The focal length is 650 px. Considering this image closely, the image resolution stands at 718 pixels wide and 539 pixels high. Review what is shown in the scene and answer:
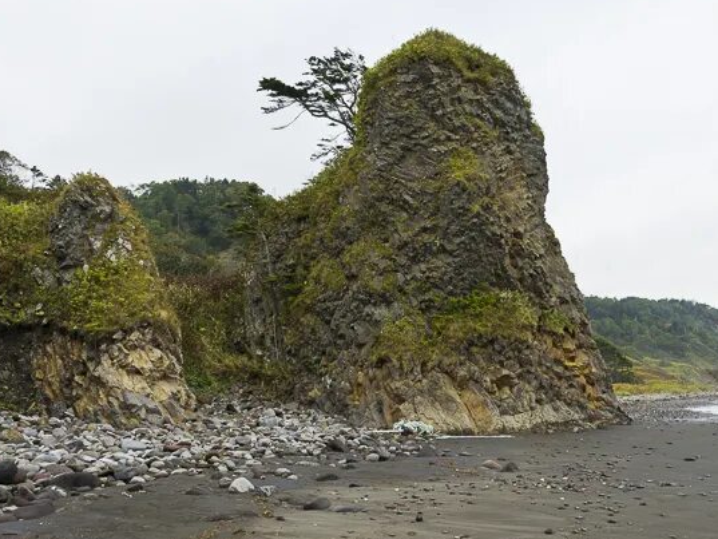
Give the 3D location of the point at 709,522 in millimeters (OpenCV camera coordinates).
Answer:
(4010, 2891, 7022)

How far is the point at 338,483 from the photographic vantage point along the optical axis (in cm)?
947

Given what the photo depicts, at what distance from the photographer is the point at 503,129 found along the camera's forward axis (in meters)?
24.7

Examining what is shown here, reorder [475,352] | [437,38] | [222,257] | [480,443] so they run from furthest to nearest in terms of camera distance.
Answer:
1. [222,257]
2. [437,38]
3. [475,352]
4. [480,443]

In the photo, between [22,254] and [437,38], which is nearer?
[22,254]

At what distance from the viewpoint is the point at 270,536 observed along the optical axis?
6042 millimetres

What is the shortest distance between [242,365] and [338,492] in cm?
1587

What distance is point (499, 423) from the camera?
18.6 m

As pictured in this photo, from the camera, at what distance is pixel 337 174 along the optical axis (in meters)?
25.0

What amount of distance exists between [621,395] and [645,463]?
5675 centimetres

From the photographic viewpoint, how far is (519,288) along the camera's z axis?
21521 mm

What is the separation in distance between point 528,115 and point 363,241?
353 inches

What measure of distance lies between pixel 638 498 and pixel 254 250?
65.2 ft

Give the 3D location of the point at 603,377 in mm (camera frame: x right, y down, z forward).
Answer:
(8690, 3840, 22227)

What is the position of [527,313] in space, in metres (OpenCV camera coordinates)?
(5.49, 1.44, 20.62)

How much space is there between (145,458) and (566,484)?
654 cm

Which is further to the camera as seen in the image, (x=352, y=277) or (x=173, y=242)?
(x=173, y=242)

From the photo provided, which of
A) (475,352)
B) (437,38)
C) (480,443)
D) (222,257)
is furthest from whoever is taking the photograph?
(222,257)

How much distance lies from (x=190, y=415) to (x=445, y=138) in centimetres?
1315

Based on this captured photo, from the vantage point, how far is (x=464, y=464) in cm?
1177

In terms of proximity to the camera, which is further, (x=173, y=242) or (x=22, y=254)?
(x=173, y=242)

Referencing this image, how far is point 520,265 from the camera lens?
21965mm

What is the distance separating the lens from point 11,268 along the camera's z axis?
18.2 metres
